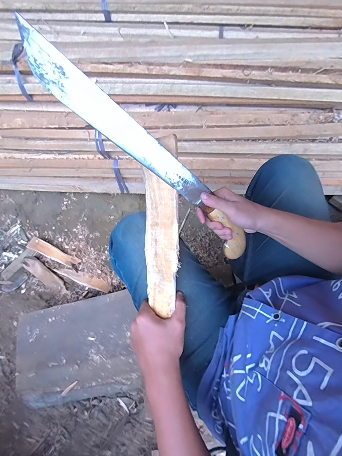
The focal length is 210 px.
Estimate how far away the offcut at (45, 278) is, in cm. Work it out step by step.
Edges: (25, 258), (68, 294)
Actual span ≈ 25.3 cm
Apparent span = √((68 - 25)² + (294 - 258)²) = 56 px
Distance = focal length × actual span / apparent span = 210 × 25.3 / 56 = 94.9 cm
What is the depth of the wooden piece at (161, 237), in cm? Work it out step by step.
Edges: (160, 137), (163, 318)
Actual span ≈ 29.7 cm
Apparent span = √((163 - 160)² + (318 - 137)²) = 181 px
Distance = focal length × actual span / apparent span = 210 × 29.7 / 181 = 34.5 cm
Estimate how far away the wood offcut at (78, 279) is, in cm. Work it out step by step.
Edges: (53, 269), (109, 290)
Actual span ≈ 27.4 cm
Apparent span = √((109 - 53)² + (290 - 269)²) = 60 px
Distance = focal length × actual span / apparent span = 210 × 27.4 / 60 = 95.9 cm
